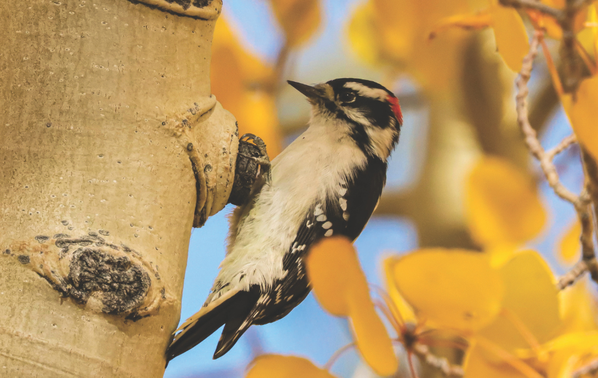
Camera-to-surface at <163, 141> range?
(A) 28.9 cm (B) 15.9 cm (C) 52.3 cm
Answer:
(A)
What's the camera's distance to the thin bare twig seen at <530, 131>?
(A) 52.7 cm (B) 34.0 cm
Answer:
(B)
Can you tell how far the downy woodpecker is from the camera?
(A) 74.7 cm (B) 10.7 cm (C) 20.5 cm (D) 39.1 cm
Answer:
(D)
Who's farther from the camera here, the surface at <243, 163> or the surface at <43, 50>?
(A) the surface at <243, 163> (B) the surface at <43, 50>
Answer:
(A)
